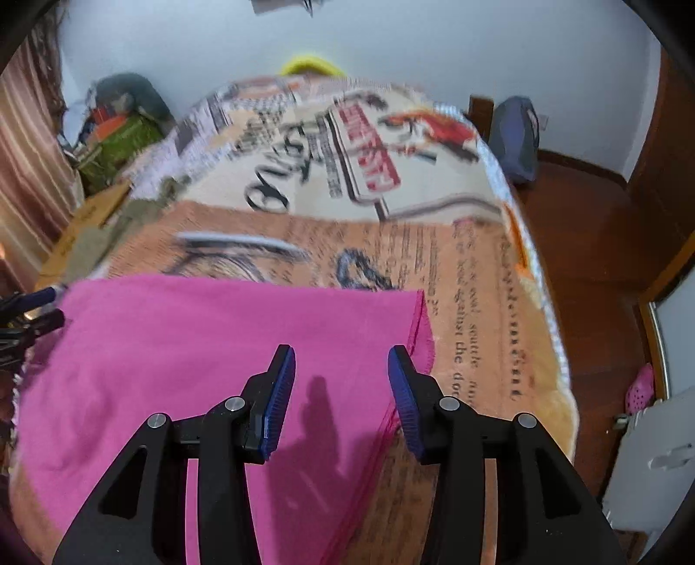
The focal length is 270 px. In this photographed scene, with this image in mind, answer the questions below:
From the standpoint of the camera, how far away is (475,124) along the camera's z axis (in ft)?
1.933

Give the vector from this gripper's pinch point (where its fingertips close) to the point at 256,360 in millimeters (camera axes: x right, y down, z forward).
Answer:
(-51, 7, 24)

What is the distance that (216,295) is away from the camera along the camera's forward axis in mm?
180

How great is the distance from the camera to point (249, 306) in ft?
0.579

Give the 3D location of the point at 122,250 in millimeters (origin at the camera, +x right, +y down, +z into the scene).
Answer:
(-241, -42, 224)

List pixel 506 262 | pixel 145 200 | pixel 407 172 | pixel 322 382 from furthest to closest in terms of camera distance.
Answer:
pixel 145 200, pixel 407 172, pixel 506 262, pixel 322 382

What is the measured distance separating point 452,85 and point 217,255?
1374 mm

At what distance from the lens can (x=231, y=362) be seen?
150 mm

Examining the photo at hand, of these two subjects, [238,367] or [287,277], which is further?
[287,277]

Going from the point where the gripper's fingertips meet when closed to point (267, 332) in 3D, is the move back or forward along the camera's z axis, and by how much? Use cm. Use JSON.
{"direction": "forward", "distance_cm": 3.7}

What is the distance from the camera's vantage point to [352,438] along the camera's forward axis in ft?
0.428

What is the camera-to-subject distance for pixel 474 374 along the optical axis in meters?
0.152

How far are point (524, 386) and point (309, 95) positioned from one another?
1.900 feet

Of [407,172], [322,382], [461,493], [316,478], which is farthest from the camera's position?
[407,172]

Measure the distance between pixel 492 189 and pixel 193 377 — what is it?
34.7 cm

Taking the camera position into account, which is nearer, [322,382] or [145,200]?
[322,382]

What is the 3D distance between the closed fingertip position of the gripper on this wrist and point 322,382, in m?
0.027

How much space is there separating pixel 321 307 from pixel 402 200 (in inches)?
5.67

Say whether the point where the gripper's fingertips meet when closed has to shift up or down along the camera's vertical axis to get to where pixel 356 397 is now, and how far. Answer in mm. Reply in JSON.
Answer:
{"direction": "down", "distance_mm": 24}

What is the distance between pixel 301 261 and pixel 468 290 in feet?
0.432

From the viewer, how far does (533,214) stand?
0.916 metres

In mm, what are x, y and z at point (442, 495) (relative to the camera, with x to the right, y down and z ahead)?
(23, 46, 43)

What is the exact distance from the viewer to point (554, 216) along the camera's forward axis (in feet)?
2.954

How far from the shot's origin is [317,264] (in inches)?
8.37

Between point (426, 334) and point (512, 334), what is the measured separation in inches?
2.92

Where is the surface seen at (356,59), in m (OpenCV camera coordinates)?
(0.079, -1.074, 0.916)

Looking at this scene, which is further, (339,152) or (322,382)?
(339,152)
